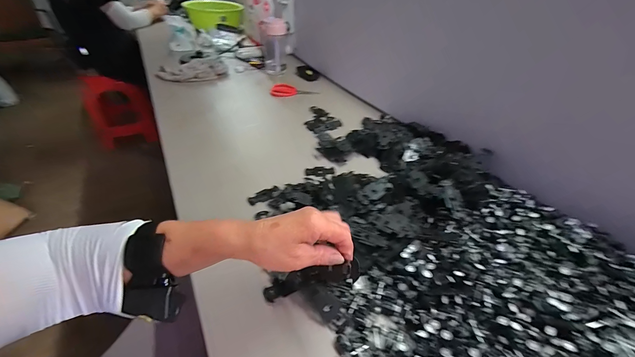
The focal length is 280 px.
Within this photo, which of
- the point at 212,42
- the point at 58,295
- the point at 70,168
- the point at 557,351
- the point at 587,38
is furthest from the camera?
the point at 70,168

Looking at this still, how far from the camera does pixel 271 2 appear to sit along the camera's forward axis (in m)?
1.133

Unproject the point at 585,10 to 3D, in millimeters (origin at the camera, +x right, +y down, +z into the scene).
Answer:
(820, -516, 859)

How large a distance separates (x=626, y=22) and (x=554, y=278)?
0.946 metres

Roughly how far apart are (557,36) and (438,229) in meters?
0.907

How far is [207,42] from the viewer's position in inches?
49.01

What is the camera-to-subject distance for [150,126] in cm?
172.1

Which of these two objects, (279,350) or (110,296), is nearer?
(110,296)

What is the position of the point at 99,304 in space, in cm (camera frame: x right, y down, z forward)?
(-22.3, 12.8, 28.6)

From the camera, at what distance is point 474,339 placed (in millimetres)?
324

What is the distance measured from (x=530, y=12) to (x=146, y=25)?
1657 millimetres

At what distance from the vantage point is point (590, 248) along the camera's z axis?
0.386m

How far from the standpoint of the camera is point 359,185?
0.504 metres

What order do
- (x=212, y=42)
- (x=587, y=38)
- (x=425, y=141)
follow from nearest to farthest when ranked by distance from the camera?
(x=425, y=141)
(x=587, y=38)
(x=212, y=42)

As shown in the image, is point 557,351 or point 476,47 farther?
point 476,47

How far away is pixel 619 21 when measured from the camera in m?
0.833

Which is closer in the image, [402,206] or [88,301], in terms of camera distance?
[88,301]

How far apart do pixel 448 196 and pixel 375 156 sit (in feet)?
0.687

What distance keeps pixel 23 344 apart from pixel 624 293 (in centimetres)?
151.9

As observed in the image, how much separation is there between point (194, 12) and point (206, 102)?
0.869m

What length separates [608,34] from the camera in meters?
0.856

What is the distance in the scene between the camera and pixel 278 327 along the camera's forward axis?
1.174 ft

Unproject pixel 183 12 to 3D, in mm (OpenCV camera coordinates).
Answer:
(-701, -868, 1467)
